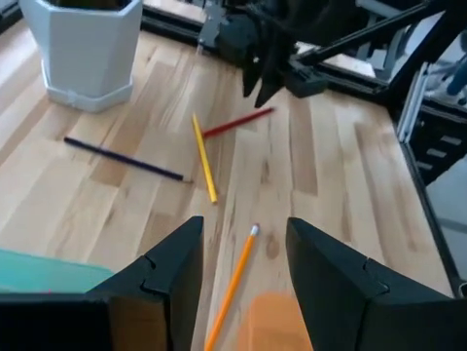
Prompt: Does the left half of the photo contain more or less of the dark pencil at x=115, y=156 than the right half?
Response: more

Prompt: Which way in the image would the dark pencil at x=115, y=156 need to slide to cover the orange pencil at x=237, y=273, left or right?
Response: right

